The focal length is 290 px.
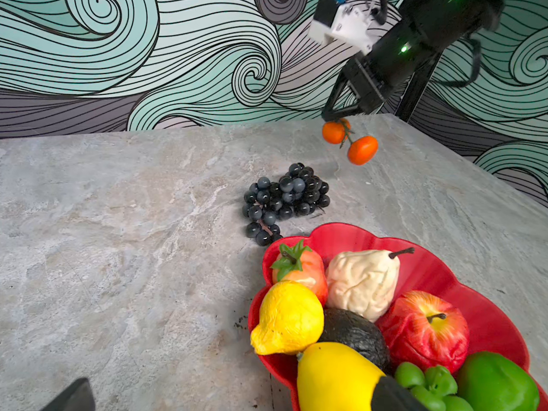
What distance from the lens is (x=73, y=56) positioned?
1.488ft

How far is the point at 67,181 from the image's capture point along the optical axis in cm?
38.8

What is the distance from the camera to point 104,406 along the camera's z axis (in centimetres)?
21.2

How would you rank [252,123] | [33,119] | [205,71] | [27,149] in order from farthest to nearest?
[252,123] > [205,71] > [33,119] > [27,149]

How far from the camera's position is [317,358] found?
8.21 inches

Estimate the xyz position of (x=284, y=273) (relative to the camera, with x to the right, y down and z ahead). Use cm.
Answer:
(0.7, 5.9, 26.9)

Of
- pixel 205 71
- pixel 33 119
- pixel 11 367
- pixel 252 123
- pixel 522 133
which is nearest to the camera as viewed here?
pixel 11 367

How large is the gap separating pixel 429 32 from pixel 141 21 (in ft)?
1.408

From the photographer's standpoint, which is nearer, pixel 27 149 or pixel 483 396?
pixel 483 396

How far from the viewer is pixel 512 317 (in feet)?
1.284

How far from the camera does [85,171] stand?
0.413 metres

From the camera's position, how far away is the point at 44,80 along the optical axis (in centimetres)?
44.6

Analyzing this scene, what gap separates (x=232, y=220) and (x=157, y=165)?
0.168 metres

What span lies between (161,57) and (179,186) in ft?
0.833

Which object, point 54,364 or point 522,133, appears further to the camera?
point 522,133

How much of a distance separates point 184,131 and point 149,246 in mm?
290

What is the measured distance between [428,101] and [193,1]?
2.140 feet

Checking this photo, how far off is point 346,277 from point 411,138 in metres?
0.561

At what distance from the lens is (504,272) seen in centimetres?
45.2

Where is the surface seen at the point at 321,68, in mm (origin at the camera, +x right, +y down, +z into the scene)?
(104, -296, 716)

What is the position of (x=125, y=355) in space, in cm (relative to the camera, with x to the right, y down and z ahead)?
(-13.6, 12.8, 24.3)

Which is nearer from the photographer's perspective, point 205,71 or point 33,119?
point 33,119

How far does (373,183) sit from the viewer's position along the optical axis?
559 millimetres
